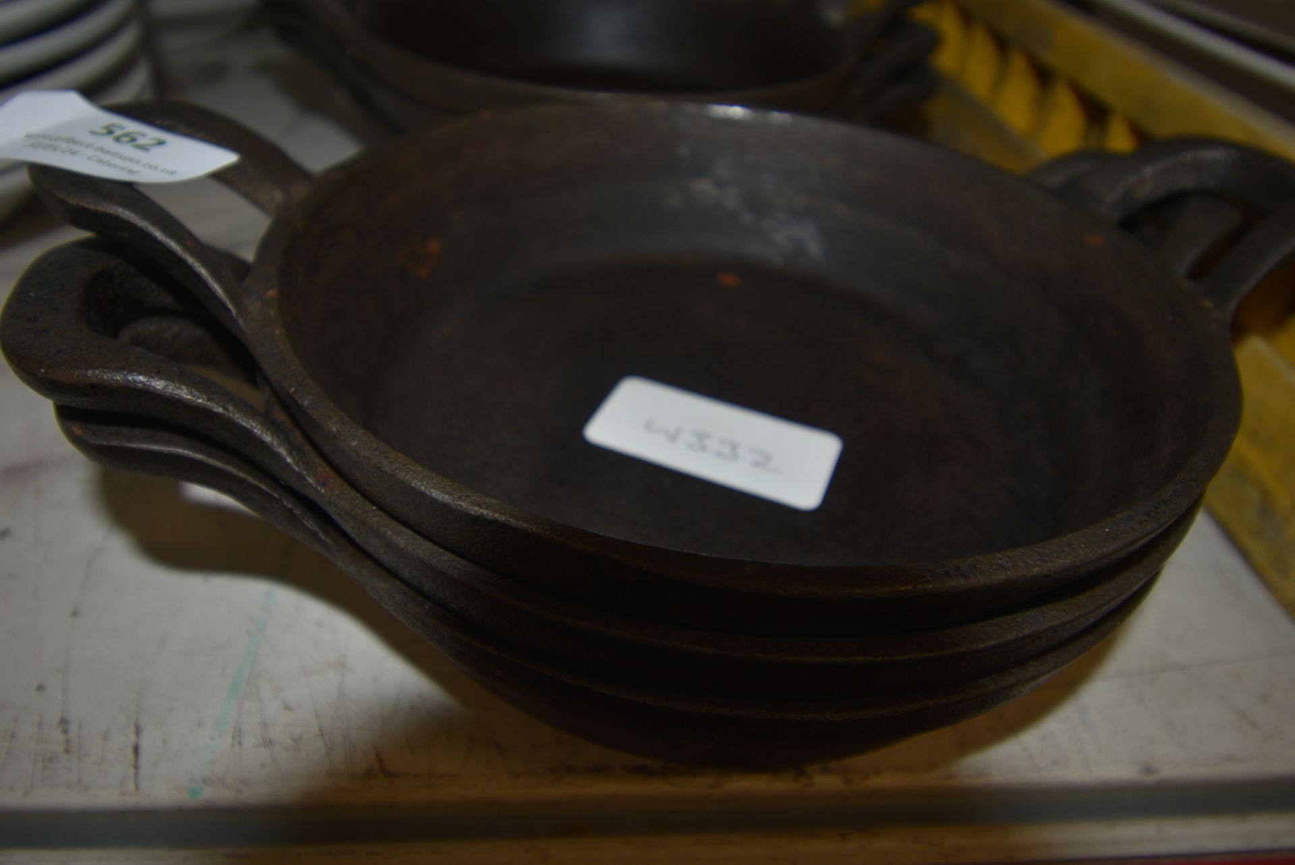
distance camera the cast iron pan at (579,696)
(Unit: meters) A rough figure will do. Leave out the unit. 0.15
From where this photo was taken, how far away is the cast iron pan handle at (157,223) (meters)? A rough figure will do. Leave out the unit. 0.17
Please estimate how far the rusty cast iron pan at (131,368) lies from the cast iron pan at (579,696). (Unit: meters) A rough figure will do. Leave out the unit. 0.07
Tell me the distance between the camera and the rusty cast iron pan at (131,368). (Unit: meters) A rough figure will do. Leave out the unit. 0.16
